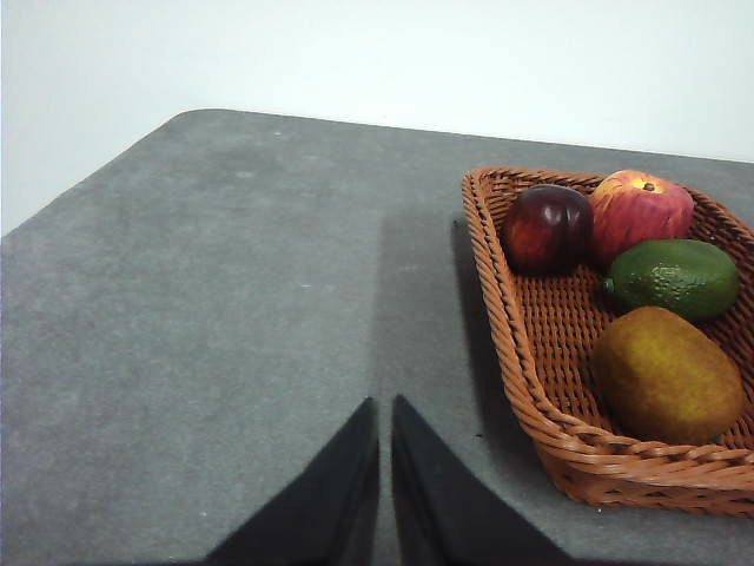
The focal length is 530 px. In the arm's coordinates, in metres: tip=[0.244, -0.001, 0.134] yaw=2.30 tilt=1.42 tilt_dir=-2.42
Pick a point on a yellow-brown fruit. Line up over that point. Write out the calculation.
Yellow-brown fruit: at (667, 375)
Going straight down, the gripper lands: below the image
Error right in the image ~ 0.134 m
Error up in the image ~ 0.103 m
Image right, in the arm's axes = (cos(yaw), sin(yaw)) = (cos(2.30), sin(2.30)) = (-0.666, 0.746)
Image up, in the arm's axes = (-sin(yaw), cos(yaw)) = (-0.746, -0.666)
Move = error right * image right + error up * image up = 0.134 * (-0.666, 0.746) + 0.103 * (-0.746, -0.666) = (-0.166, 0.031) m
Target = tip + move = (0.244, -0.001) + (-0.166, 0.031) = (0.078, 0.030) m
Length of the move = sqrt((-0.166)**2 + 0.031**2) = 0.169 m
Lined up to begin with (within 0.02 m)? 0.169 >= 0.02, so no
